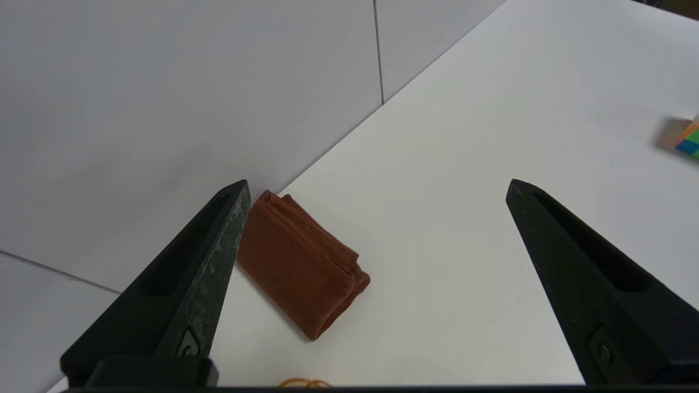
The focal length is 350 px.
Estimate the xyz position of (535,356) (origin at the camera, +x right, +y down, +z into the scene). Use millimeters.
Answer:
(180, 151, 335)

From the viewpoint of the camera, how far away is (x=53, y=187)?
26.1 centimetres

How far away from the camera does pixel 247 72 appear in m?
0.318

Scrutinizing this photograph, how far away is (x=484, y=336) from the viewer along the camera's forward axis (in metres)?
0.351

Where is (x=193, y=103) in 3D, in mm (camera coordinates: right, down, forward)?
(-133, -81, 299)

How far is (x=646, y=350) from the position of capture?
6.6cm

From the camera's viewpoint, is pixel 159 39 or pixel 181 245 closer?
pixel 181 245

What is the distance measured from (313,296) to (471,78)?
38.6cm

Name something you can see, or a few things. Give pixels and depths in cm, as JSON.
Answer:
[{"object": "cloth", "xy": [297, 268], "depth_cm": 37.5}]

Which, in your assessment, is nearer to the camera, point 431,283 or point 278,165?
point 431,283

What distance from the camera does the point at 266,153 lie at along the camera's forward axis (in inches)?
15.90

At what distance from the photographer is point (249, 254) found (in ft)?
1.293

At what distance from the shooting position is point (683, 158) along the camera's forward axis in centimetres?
41.1

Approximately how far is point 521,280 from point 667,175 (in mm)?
221

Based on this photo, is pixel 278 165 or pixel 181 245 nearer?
pixel 181 245

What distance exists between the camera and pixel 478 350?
345mm

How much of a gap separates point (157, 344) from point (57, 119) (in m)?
0.249

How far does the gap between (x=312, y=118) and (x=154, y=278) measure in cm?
36.2
